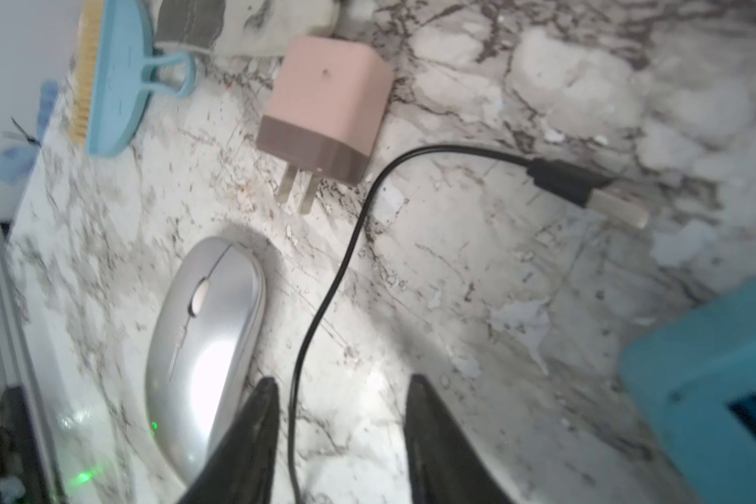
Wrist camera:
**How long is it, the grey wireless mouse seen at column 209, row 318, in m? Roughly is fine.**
About 0.11 metres, I think.

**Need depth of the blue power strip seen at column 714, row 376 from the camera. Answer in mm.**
60 millimetres, roughly.

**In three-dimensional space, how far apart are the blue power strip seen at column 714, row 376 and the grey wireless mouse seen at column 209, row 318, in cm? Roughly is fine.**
It's about 15 centimetres.

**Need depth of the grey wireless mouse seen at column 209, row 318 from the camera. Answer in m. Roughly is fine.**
It's 0.15 metres away.

